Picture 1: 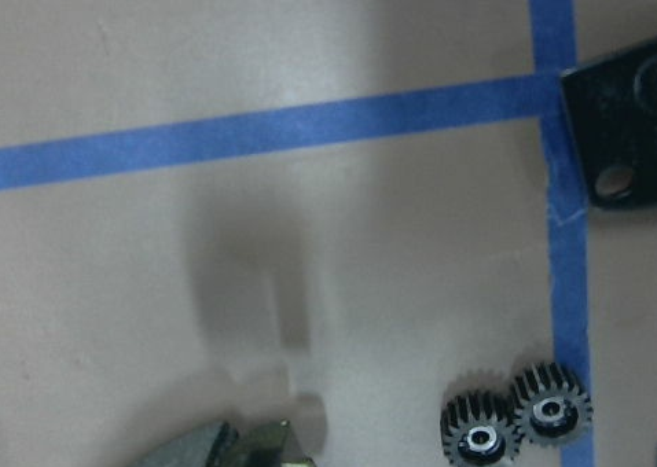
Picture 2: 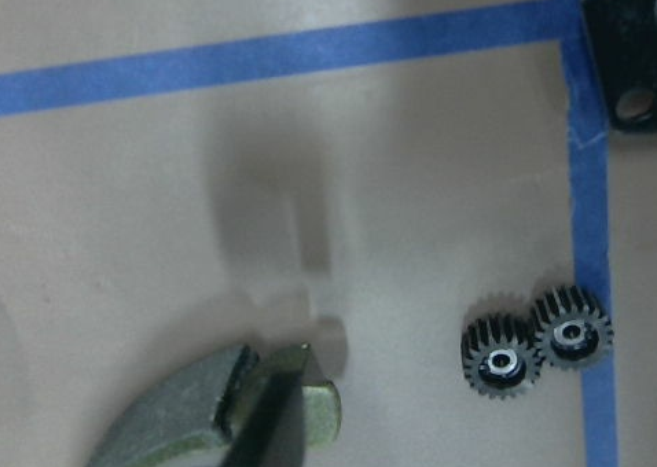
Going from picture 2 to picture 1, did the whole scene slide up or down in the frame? down
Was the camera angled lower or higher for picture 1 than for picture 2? higher
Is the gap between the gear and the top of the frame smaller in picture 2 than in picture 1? yes
